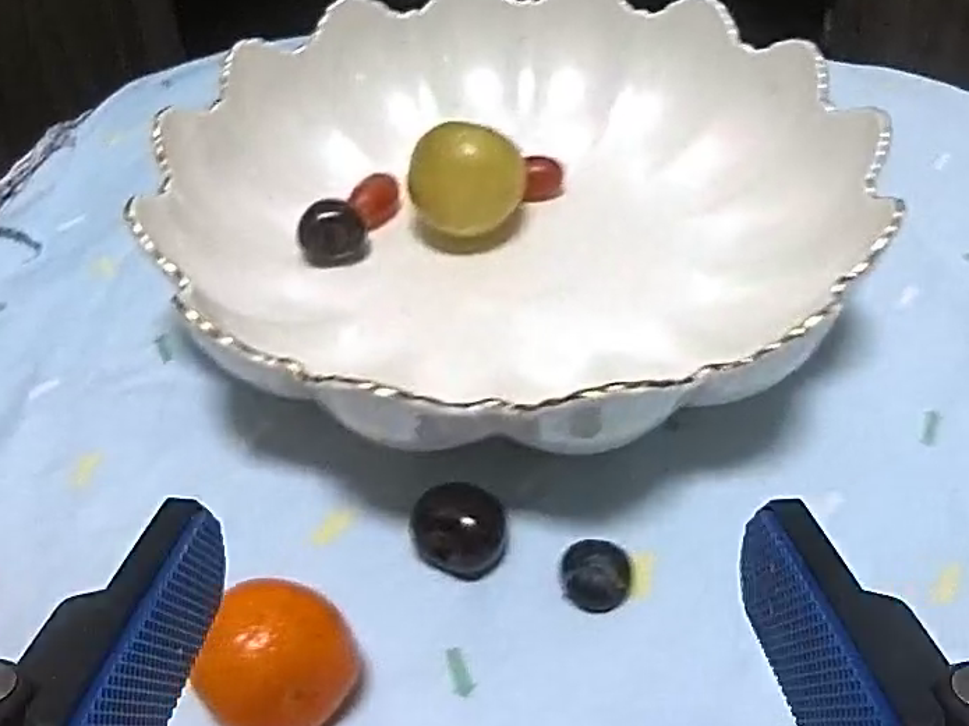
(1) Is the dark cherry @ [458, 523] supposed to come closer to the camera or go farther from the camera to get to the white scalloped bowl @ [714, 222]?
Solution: Farther.
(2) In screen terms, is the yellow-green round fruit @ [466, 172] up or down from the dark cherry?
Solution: Up.
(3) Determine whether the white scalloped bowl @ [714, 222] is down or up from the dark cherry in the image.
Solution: Up.
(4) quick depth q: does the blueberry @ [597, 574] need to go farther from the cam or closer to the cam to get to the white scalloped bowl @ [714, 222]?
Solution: Farther.
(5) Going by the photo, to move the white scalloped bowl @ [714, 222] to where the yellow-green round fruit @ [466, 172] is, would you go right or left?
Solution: Left.
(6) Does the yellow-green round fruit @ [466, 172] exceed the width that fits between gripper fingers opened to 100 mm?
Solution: No.
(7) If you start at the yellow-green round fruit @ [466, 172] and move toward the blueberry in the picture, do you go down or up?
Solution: Down.
